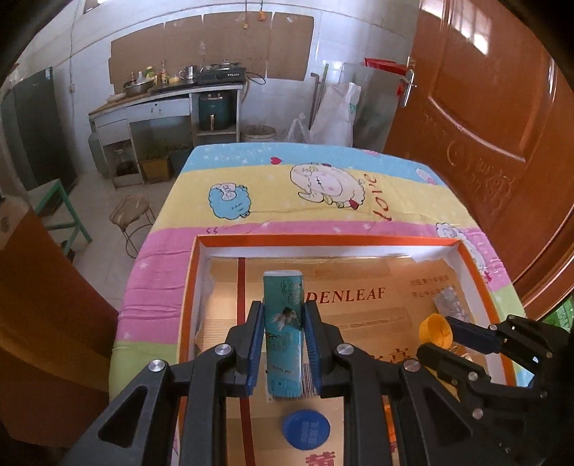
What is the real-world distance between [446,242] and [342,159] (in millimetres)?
241

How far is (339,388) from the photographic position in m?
0.07

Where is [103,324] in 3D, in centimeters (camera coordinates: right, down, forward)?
(-15.4, 6.3, 13.1)

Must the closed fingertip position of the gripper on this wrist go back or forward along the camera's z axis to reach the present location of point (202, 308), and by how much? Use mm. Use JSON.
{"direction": "forward", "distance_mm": 30}

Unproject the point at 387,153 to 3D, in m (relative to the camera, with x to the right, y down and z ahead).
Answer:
(0.495, -0.469, 0.906)

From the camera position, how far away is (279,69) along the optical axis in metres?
1.37

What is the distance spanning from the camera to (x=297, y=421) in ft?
0.35

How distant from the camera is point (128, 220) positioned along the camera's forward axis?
0.92 meters

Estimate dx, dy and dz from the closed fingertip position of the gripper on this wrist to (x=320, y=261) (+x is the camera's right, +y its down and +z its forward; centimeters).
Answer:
(3.3, -2.4, 7.4)

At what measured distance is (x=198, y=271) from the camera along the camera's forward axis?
167 mm

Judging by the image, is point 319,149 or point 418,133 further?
point 418,133

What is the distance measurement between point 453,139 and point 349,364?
2.677ft

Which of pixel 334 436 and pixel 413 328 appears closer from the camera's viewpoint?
pixel 334 436

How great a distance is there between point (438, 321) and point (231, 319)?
0.523 feet

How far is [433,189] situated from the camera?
0.36 meters

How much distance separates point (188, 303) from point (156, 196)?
1618 millimetres

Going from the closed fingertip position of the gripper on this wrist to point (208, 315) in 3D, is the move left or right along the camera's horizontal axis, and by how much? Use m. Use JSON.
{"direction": "left", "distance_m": 0.059}

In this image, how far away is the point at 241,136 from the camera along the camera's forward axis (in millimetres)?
1530

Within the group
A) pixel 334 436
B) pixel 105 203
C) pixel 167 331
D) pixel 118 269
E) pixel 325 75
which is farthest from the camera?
pixel 325 75

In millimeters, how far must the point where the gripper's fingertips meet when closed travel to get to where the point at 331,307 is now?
61

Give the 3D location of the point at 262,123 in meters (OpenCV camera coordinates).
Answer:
(-0.196, -1.113, 1.700)

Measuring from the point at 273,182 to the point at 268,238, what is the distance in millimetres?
139

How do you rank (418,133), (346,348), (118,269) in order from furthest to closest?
1. (118,269)
2. (418,133)
3. (346,348)

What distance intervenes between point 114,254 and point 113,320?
4.200 feet

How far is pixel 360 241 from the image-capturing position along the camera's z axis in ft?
0.64

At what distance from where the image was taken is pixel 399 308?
7.03 inches

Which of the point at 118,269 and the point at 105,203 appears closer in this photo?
the point at 118,269
